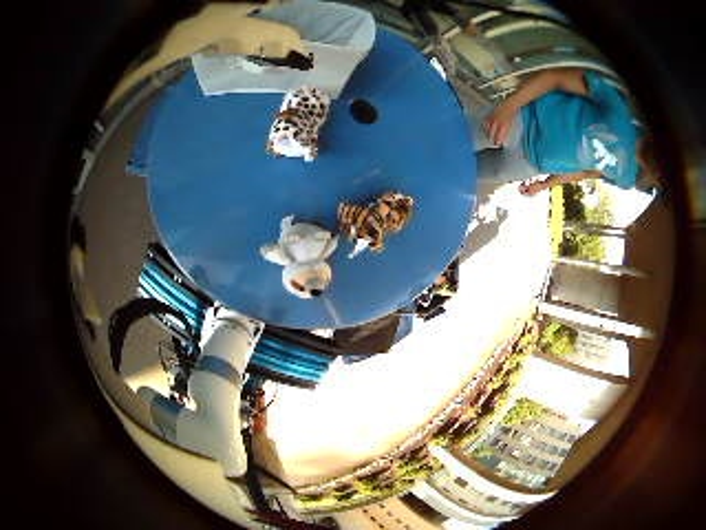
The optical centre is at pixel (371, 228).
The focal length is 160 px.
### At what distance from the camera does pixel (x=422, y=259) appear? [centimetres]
48.3

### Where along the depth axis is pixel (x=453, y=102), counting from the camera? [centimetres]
49.1

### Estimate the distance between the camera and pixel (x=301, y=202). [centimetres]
31.3

